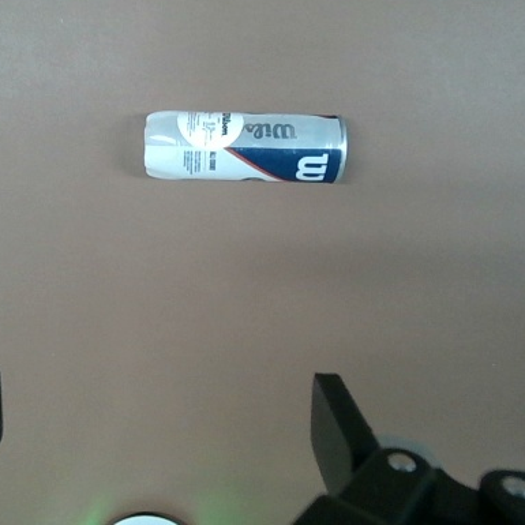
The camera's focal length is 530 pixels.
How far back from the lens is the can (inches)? 21.7in.
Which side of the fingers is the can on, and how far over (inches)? Right: 2.6in.
